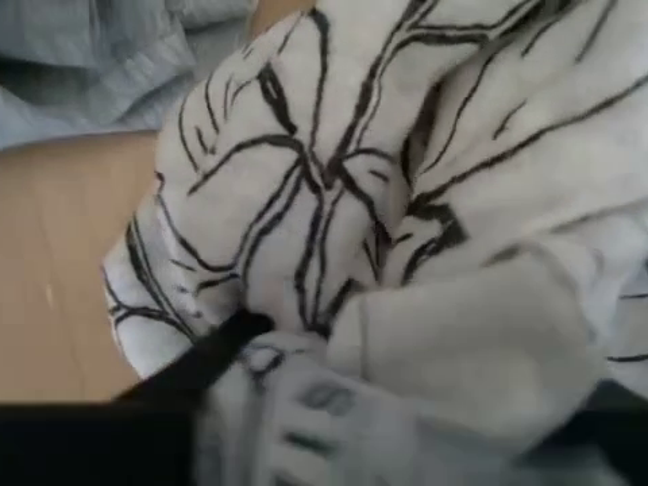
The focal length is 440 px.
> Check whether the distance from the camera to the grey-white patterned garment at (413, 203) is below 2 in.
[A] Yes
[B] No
B
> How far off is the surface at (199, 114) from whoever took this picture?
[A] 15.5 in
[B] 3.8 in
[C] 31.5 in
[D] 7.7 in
B
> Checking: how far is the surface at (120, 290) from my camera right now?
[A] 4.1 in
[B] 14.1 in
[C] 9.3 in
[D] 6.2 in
A
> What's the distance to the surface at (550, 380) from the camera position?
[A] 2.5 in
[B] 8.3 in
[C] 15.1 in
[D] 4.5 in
A
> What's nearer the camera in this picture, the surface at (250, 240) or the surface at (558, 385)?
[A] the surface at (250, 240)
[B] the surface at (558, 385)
B
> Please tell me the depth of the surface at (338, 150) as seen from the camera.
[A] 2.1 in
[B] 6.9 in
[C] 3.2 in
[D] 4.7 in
C
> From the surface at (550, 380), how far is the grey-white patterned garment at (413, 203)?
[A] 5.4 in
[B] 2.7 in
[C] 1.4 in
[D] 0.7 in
C
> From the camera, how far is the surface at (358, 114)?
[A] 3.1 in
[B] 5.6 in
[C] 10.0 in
A
